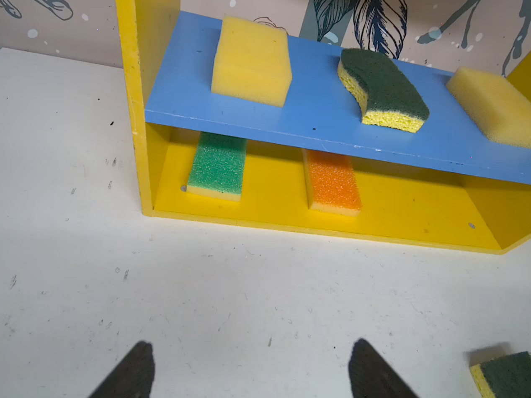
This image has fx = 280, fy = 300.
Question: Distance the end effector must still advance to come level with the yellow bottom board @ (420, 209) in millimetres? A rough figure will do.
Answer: 300 mm

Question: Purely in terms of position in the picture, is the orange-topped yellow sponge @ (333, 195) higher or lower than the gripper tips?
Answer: Higher

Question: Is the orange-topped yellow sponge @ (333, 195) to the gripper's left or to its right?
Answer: Right

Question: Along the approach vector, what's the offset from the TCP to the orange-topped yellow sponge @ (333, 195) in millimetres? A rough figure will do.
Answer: 270 mm

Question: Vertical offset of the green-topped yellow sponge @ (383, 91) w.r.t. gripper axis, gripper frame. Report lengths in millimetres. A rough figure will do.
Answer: Up: 44 mm

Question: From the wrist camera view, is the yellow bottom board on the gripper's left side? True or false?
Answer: False

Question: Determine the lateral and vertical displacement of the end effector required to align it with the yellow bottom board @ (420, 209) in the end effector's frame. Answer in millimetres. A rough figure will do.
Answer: Right: 258 mm, down: 125 mm

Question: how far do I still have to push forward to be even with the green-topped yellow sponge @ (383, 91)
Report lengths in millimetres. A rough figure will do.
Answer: 228 mm

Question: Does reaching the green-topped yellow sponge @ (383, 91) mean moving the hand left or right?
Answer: Right

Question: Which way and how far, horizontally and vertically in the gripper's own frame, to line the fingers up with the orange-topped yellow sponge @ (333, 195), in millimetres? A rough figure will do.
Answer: Right: 115 mm, down: 86 mm

